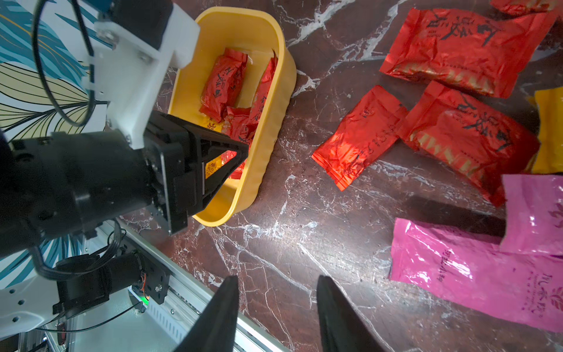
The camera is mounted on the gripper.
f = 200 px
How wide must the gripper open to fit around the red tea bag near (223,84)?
0.049 meters

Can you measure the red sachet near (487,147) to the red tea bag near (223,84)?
0.291 meters

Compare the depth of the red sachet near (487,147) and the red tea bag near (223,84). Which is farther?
the red tea bag

